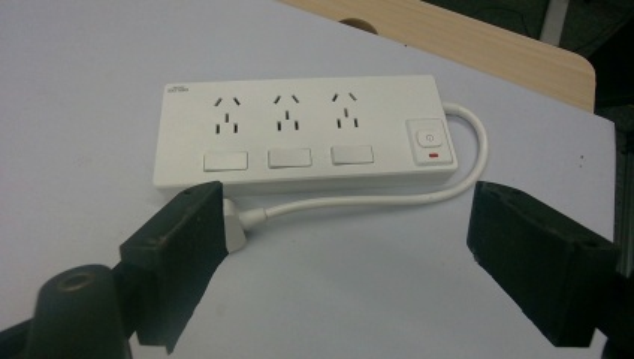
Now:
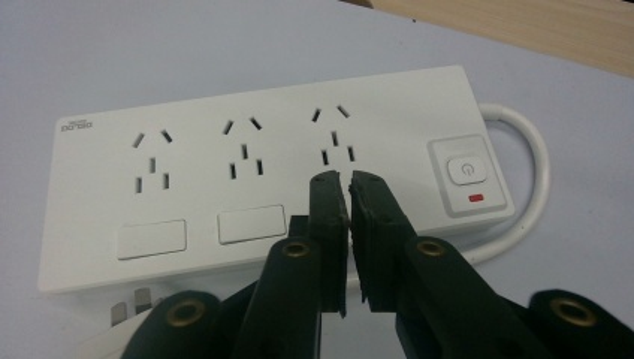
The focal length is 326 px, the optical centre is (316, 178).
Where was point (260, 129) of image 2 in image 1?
[298, 102]
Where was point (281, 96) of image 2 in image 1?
[313, 83]
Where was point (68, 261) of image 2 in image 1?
[171, 169]
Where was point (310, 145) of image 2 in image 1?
[329, 115]
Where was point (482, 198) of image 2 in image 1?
[437, 155]
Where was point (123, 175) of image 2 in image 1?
[208, 122]
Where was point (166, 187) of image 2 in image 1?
[236, 132]
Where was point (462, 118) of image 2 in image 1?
[430, 108]
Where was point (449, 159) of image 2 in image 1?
[418, 131]
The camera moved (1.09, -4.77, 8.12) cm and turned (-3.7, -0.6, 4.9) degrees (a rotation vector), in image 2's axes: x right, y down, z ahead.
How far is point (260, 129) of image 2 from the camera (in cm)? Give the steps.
Match in image 1: (298, 102)
Lens distortion: small
Corrected for the turn = (298, 102) rotated by (3.7, 0.6, -4.9) degrees = (294, 81)
Parallax in y = 81 - 129 = -48 px
Pixels from centre = 81 - 178 = -97 px
Depth = (focal length · move down - pixels from centre · move ahead) / parallax = (326 · (-4.77) - (-97) · 8.12) / (-48) = (-1555.02 - (-787.64)) / (-48) = -767.38 / (-48) = 16.0 cm
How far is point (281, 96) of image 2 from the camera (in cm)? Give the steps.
Match in image 1: (313, 83)
Lens distortion: small
Corrected for the turn = (313, 83) rotated by (3.7, 0.6, -4.9) degrees = (307, 60)
Parallax in y = 60 - 96 = -36 px
Pixels from centre = 60 - 178 = -118 px
Depth = (focal length · move down - pixels from centre · move ahead) / parallax = (326 · (-4.77) - (-118) · 8.12) / (-36) = (-1555.02 - (-958.16)) / (-36) = -596.86 / (-36) = 16.6 cm
